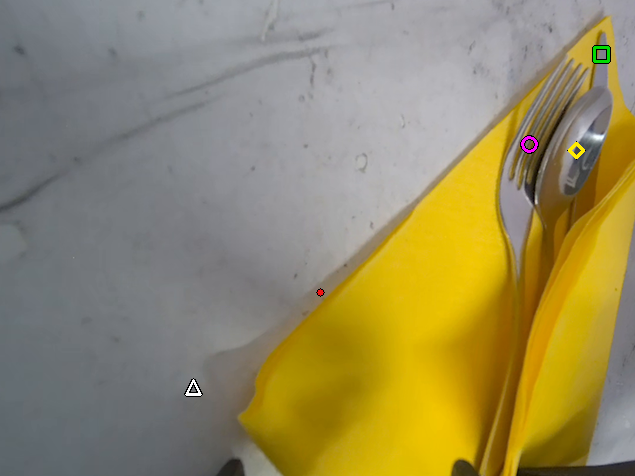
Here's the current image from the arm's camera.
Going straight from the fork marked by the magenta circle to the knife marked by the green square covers six centimetres.
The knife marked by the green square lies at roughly fifteen centimetres from the camera.
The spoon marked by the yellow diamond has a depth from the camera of fourteen centimetres.
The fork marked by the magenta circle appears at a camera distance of thirteen centimetres.
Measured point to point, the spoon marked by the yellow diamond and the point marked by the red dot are eleven centimetres apart.
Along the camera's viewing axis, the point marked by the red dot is ten centimetres out.
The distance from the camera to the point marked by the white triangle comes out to nine centimetres.
